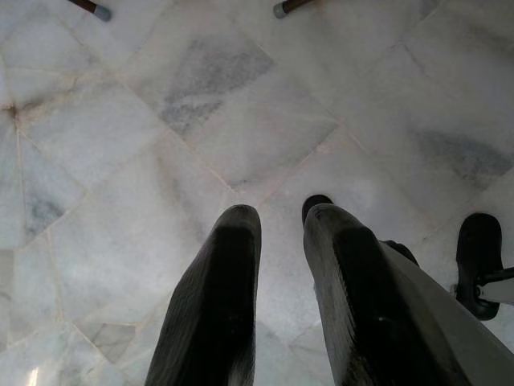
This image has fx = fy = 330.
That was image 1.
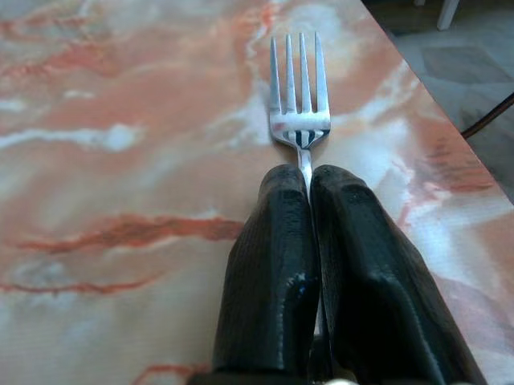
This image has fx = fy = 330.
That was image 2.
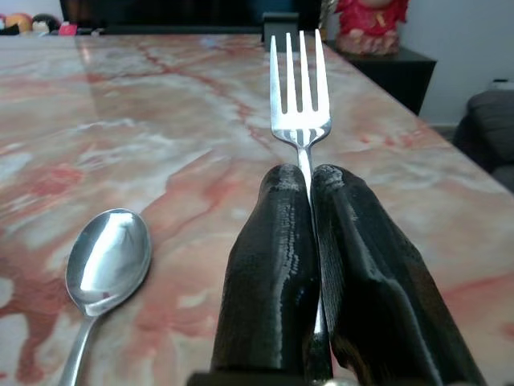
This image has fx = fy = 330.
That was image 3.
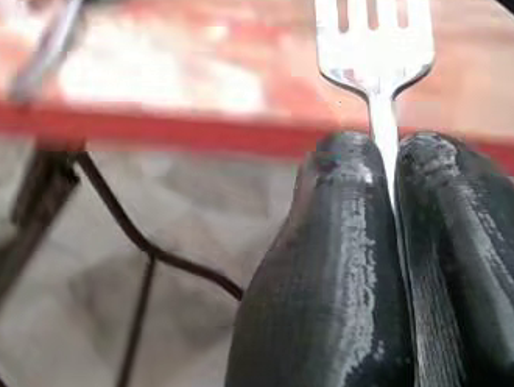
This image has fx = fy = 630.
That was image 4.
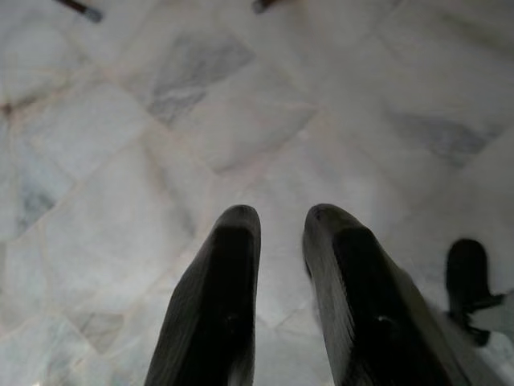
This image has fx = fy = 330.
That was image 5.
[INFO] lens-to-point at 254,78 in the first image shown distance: 681 mm
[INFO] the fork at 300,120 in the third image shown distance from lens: 128 mm
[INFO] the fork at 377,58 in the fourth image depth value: 123 mm
